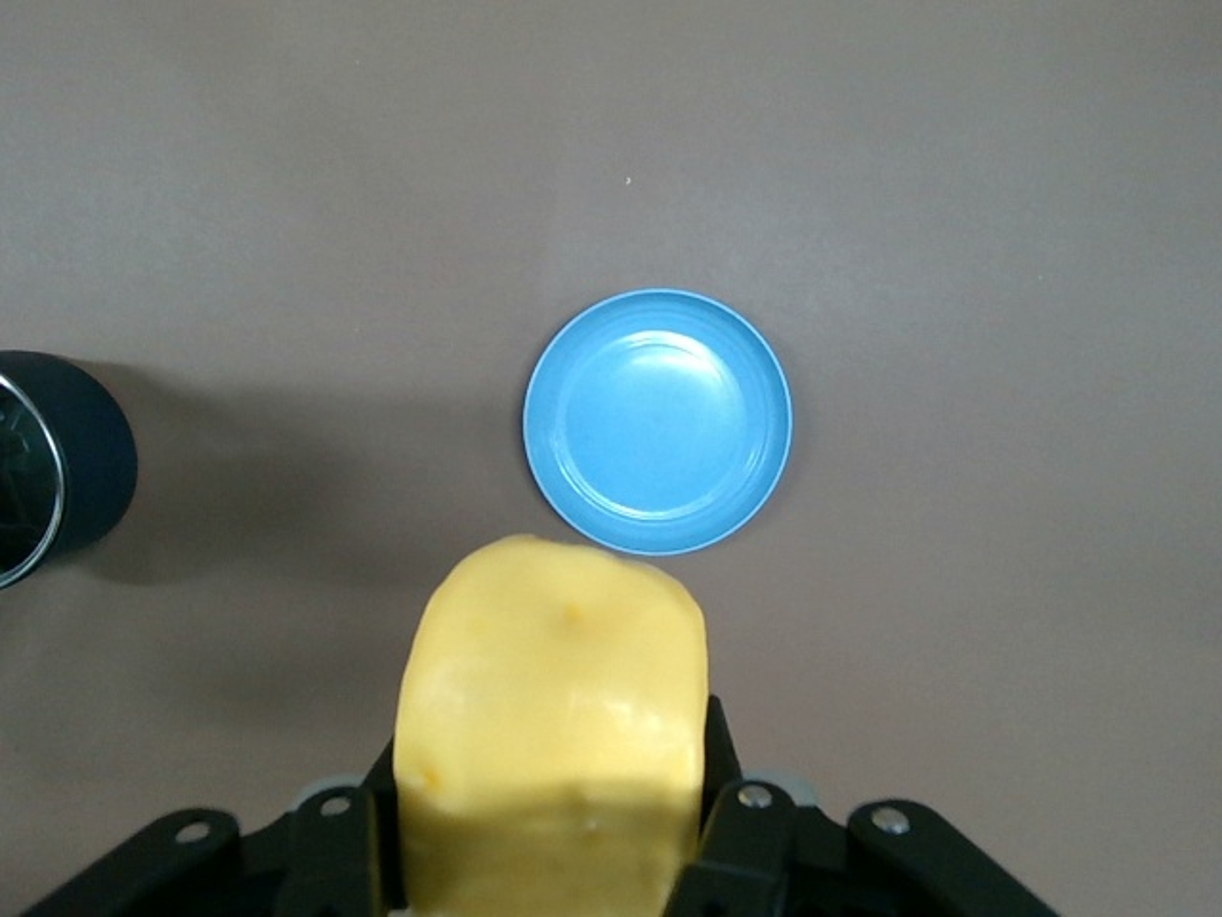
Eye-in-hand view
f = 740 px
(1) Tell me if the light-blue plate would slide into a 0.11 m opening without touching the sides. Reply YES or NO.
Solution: NO
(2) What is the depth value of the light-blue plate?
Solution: 0.561 m
